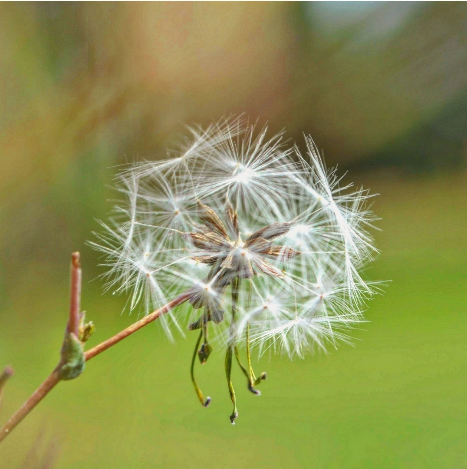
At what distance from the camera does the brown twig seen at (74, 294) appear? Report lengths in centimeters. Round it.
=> 5cm
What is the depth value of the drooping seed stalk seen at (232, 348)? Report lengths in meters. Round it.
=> 0.07m
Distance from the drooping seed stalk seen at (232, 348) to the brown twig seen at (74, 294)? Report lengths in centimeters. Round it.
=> 2cm
